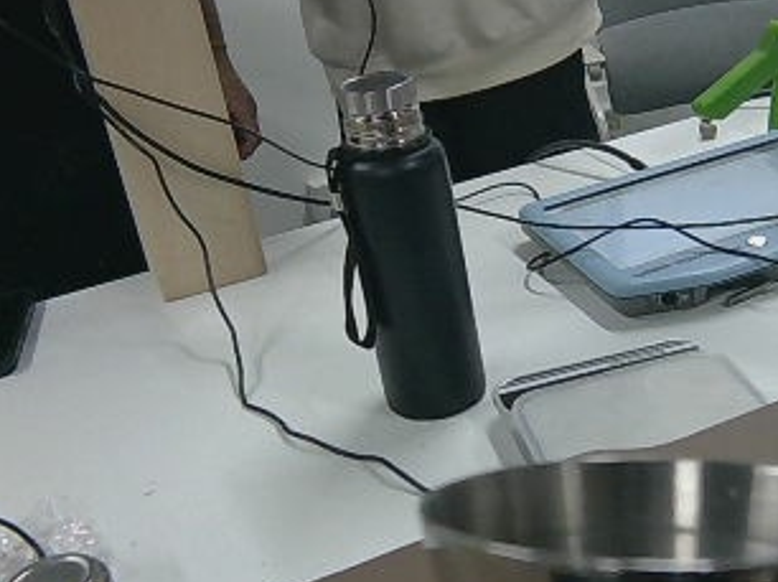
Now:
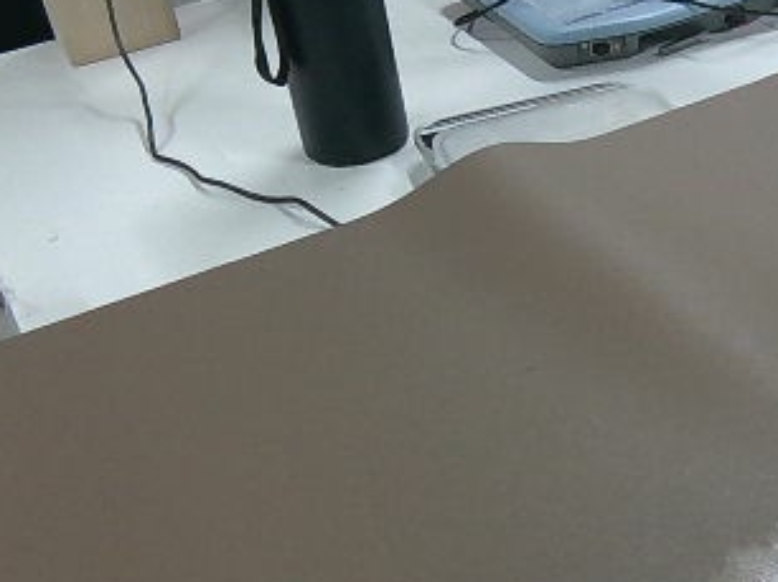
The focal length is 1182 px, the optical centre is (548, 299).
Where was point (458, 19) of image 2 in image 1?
[531, 261]
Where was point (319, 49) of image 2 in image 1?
[405, 316]
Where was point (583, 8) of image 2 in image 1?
[652, 260]
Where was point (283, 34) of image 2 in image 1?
[372, 302]
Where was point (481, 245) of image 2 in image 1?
hidden
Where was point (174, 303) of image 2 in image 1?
out of view
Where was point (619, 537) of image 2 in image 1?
out of view
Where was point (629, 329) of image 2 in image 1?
out of view
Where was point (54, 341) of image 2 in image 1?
out of view
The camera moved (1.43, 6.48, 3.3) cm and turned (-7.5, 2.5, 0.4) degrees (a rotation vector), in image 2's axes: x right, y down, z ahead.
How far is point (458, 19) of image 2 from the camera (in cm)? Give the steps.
In image 1: (531, 261)
Lens distortion: small
With the camera's turn undone = (531, 261) rotated by (7.5, -2.5, -0.4) degrees = (478, 105)
Shift in y = 105 − 19 = 86 px
Pixels from centre = 105 − 299 = -194 px
Depth = (focal length × move down − pixels from centre × move ahead) ÷ shift = (1182 × 6.48 − (-194) × 3.3) ÷ 86 = (7659.36 − (-640.2)) ÷ 86 = 8299.56 ÷ 86 = 96.5 cm
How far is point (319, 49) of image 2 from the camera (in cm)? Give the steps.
In image 1: (405, 316)
Lens distortion: small
With the camera's turn undone = (405, 316) rotated by (7.5, -2.5, -0.4) degrees = (351, 161)
Shift in y = 161 − 49 = 112 px
Pixels from centre = 161 − 299 = -138 px
Depth = (focal length × move down − pixels from centre × move ahead) ÷ shift = (1182 × 6.48 − (-138) × 3.3) ÷ 112 = (7659.36 − (-455.4)) ÷ 112 = 8114.76 ÷ 112 = 72.5 cm
